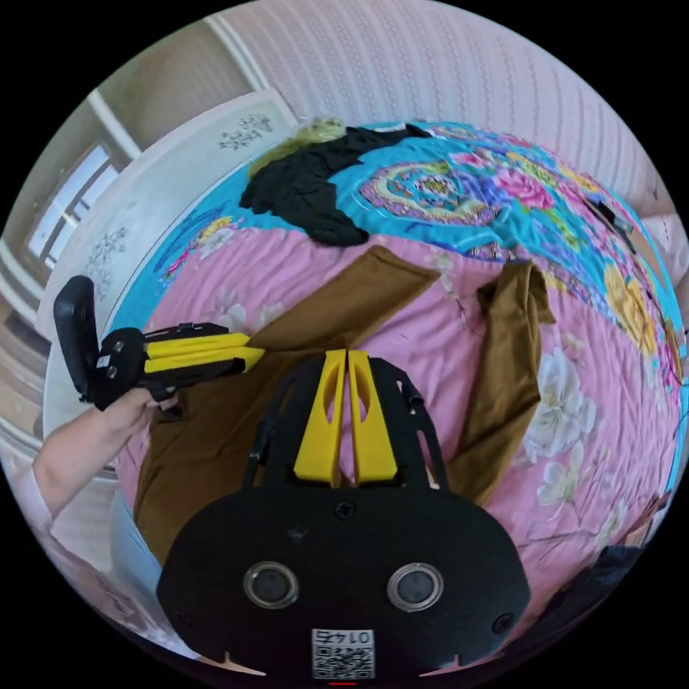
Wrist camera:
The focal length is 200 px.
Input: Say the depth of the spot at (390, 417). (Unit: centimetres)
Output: 7.6 centimetres
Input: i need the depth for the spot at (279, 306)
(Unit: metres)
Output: 0.256 metres
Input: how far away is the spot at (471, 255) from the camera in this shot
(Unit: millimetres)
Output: 223 millimetres
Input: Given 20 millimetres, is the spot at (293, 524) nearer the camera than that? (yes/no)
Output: no
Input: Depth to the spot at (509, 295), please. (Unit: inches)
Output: 6.1 inches
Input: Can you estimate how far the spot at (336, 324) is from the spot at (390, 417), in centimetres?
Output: 15.4 centimetres
